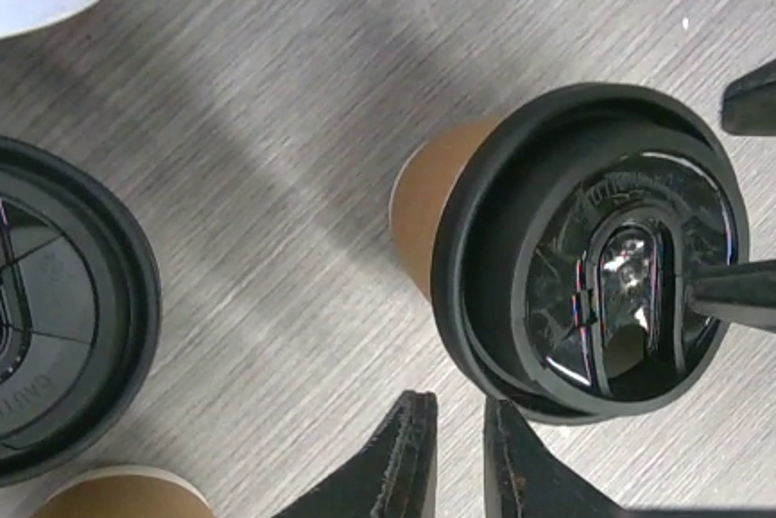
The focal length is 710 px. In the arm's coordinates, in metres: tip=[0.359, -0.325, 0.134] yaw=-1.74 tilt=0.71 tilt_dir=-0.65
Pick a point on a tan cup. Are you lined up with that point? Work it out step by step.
Tan cup: pixel (429, 176)
Spot straight below the gripper: (340, 293)
Error right in the picture ≈ 0.021 m
Error up in the picture ≈ 0.042 m
Picture right, in the arm's axes = (cos(yaw), sin(yaw)) = (cos(-1.74), sin(-1.74)) = (-0.168, -0.986)
Picture up, in the arm's axes = (-sin(yaw), cos(yaw)) = (0.986, -0.168)
Move = error right × picture right + error up × picture up = 0.021 × (-0.168, -0.986) + 0.042 × (0.986, -0.168) = (0.038, -0.028) m
New position = tip + move = (0.359, -0.325) + (0.038, -0.028) = (0.397, -0.353) m
Length of the move = √(0.038² + (-0.028)²) = 0.047 m
Lined up (within 0.02 m)? 0.047 ≥ 0.02, so no
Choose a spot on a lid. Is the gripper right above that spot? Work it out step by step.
Lid: pixel (27, 271)
Spot straight below the gripper: (340, 293)
Error right in the picture ≈ -0.086 m
Error up in the picture ≈ 0.024 m
Picture right, in the arm's axes = (cos(yaw), sin(yaw)) = (cos(-1.74), sin(-1.74)) = (-0.168, -0.986)
Picture up, in the arm's axes = (-sin(yaw), cos(yaw)) = (0.986, -0.168)
Move = error right × picture right + error up × picture up = -0.086 × (-0.168, -0.986) + 0.024 × (0.986, -0.168) = (0.038, 0.081) m
New position = tip + move = (0.359, -0.325) + (0.038, 0.081) = (0.397, -0.244) m
Length of the move = √(0.038² + 0.081²) = 0.089 m
Lined up (within 0.02 m)? 0.089 ≥ 0.02, so no
